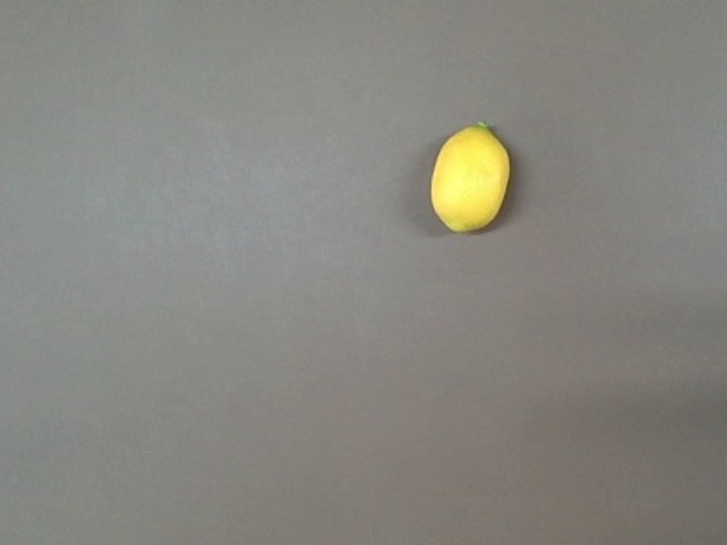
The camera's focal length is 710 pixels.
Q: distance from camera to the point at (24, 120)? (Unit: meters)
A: About 0.679 m.
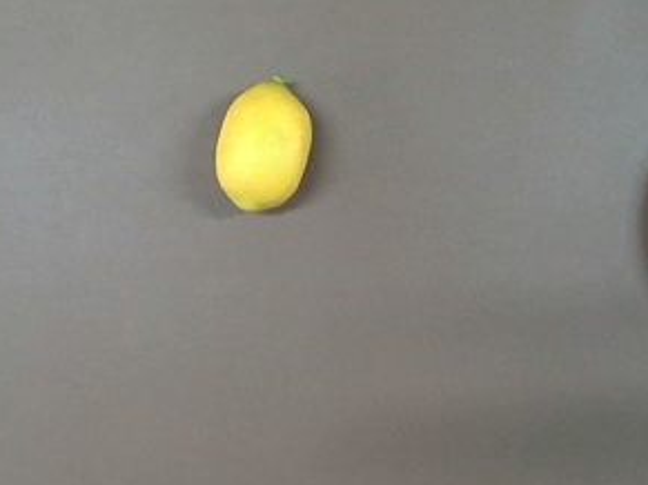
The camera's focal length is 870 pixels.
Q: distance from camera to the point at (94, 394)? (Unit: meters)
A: About 0.620 m.
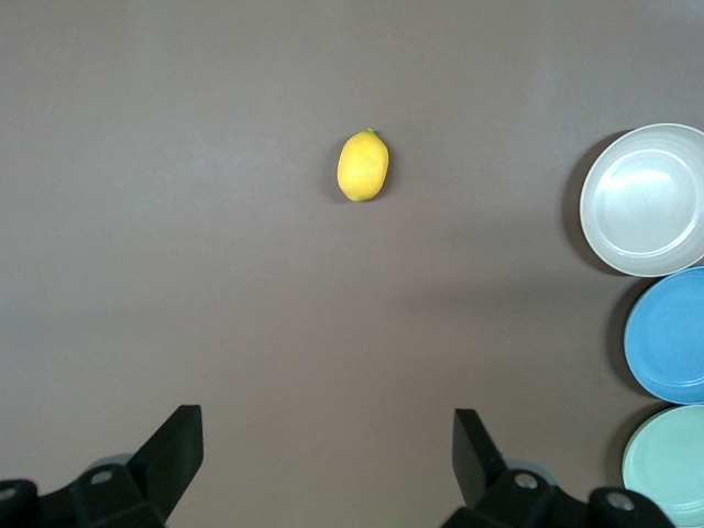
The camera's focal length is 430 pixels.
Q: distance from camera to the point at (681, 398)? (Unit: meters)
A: About 0.601 m.
